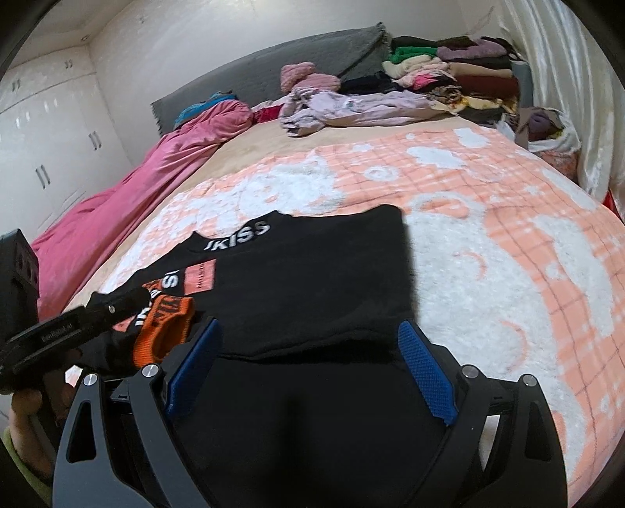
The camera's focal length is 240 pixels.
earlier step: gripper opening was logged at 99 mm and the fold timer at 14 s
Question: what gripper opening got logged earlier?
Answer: 99 mm

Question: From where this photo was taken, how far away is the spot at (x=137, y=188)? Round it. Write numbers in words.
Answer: Sixty-four centimetres.

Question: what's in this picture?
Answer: a gripper is reaching over a bed with a black top laid out on it and a pile of clothes near the headboard.

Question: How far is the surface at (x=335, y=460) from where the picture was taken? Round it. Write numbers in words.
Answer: Ten centimetres.

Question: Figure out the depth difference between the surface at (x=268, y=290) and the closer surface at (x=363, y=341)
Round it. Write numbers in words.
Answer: Eight centimetres.

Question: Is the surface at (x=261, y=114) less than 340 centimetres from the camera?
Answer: Yep.

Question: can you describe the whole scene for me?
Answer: it's a bedroom with a big bed covered by a patterned blanket, and a black garment with white lettering lies at the front near the gripper. folded clothes are stacked by the grey headboard, with a bunched-up pink cloth along the left side. there are white cupboards on the left and a pale shiny curtain on the right.

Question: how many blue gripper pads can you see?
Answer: there are two blue gripper pads.

